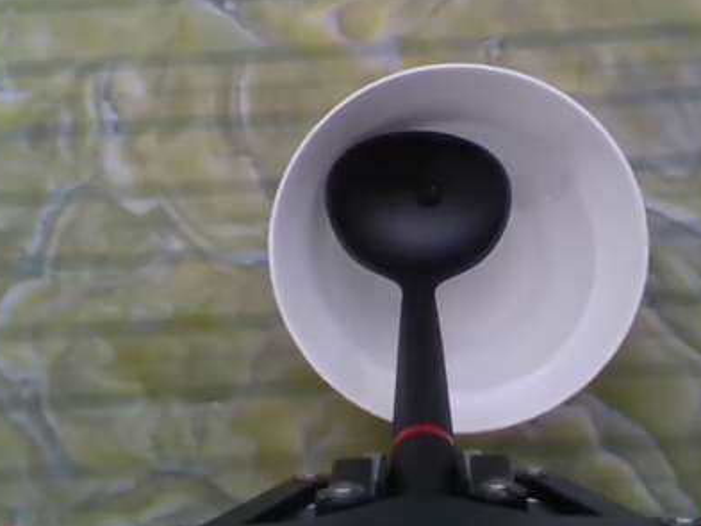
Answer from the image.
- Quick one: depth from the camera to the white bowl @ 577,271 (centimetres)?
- Roughly 42.5 centimetres.
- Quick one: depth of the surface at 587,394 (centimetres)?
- Roughly 44.6 centimetres.
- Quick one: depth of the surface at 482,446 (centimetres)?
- Roughly 45.3 centimetres.
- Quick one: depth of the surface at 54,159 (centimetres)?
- Roughly 50.3 centimetres.
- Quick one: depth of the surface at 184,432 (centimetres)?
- Roughly 47.4 centimetres.
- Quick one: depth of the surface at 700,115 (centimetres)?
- Roughly 45.5 centimetres.
